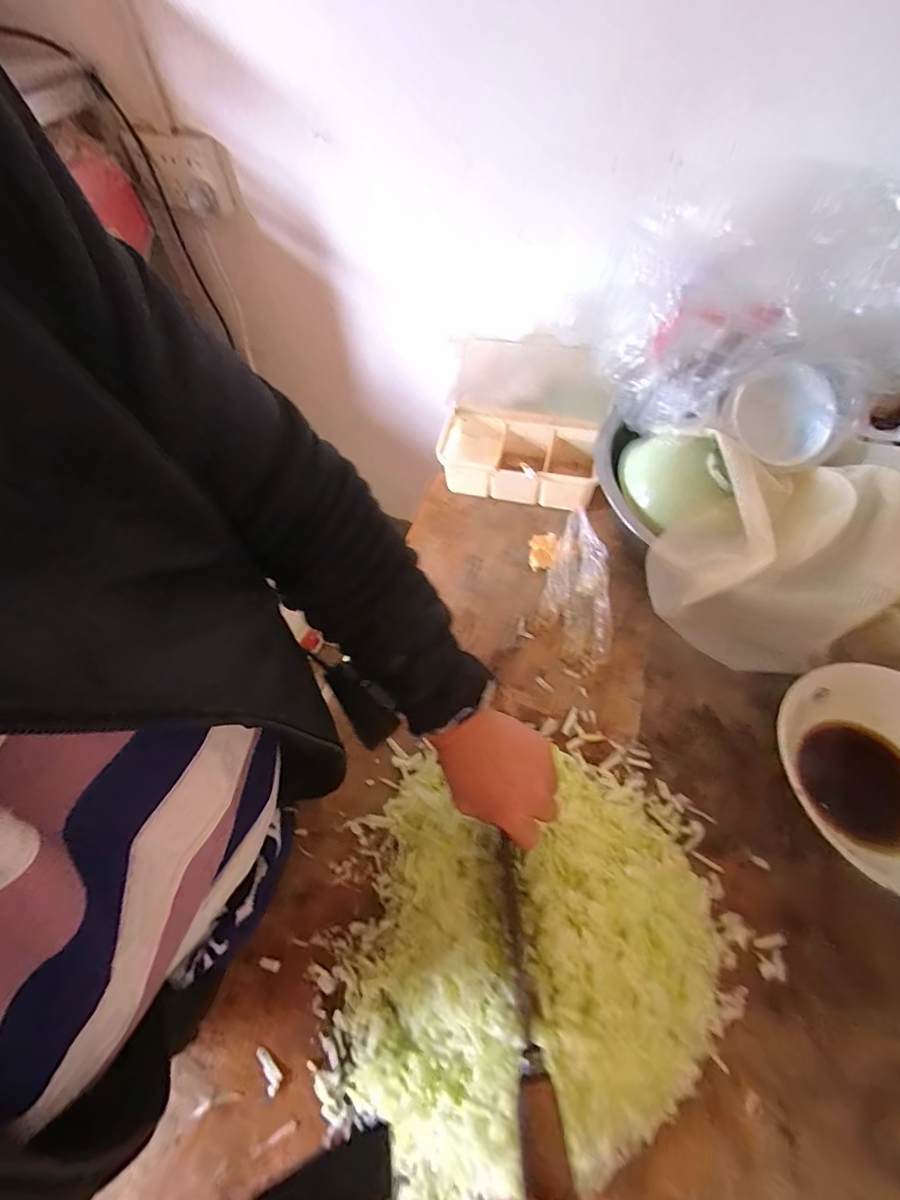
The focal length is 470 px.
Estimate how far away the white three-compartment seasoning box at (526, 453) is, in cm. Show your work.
Opposite edges: (436, 445), (593, 471)
Real span: about 21.7 cm
Apparent span = sqrt((593 - 436)^2 + (471 - 445)^2) = 159 px
Depth = focal length * real span / apparent span = 470 * 21.7 / 159 = 64.1 cm
